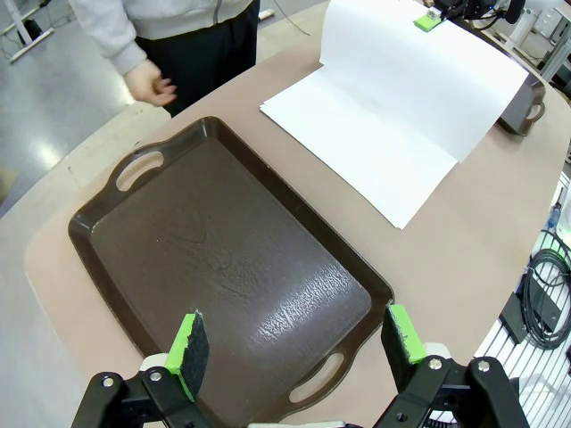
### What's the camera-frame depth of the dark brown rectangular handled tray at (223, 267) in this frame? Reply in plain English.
Close to 0.412 meters.

